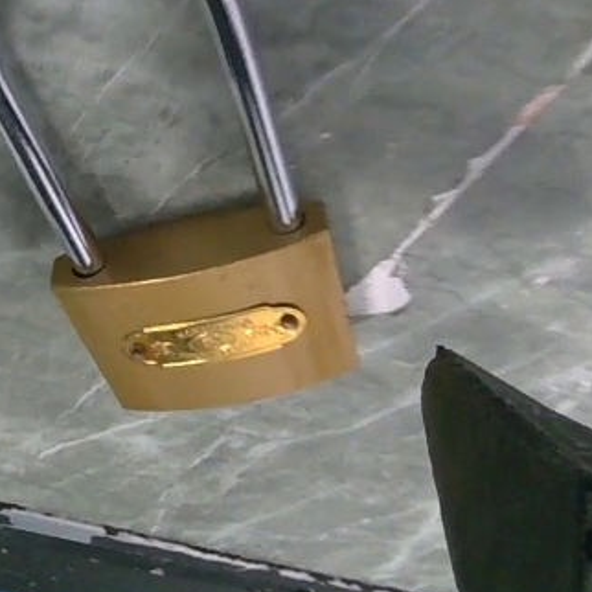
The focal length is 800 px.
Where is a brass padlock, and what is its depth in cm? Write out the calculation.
Location: (201, 298)
Edges: (38, 197), (267, 106)
Apparent size = √((267 - 38)² + (197 - 106)²) = 246 px
True size ≈ 4.7 cm
Distance from the camera = focal length · true size / apparent size = 800 · 4.7 / 246 = 15.3 cm
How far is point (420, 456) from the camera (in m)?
0.23
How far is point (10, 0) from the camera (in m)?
0.13
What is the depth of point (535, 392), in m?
0.21
